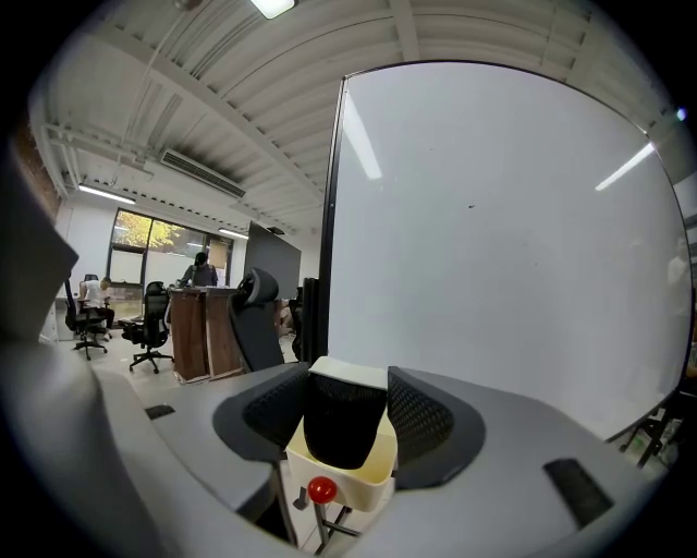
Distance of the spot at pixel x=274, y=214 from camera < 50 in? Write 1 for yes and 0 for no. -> 0
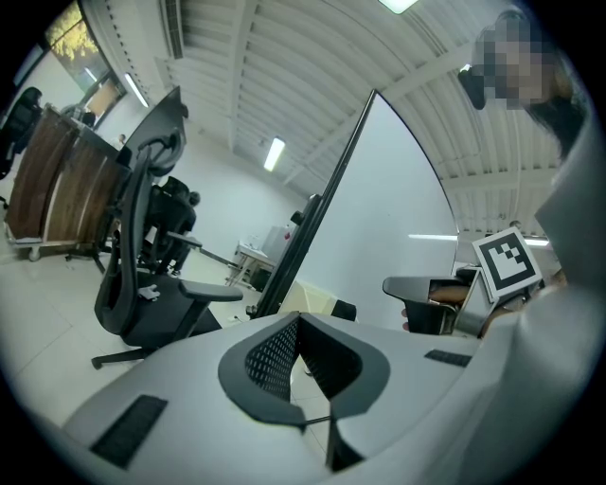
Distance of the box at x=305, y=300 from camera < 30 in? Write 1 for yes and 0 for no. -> 1
